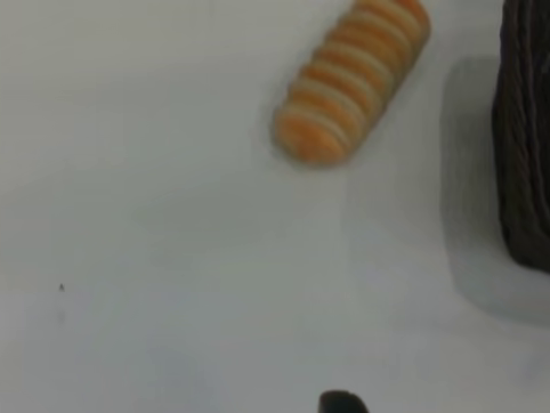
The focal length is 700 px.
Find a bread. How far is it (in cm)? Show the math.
Position in the image: (340, 94)
Edges: (315, 51), (389, 100)
Size in the image = sqrt((389 - 315)**2 + (100 - 51)**2) = 89 px
Real size ~ 6.2 cm
Distance = focal length * real size / size in the image = 700 * 6.2 / 89 = 48.8 cm
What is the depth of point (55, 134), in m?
0.505
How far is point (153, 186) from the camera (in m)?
0.493
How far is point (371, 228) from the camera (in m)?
0.483
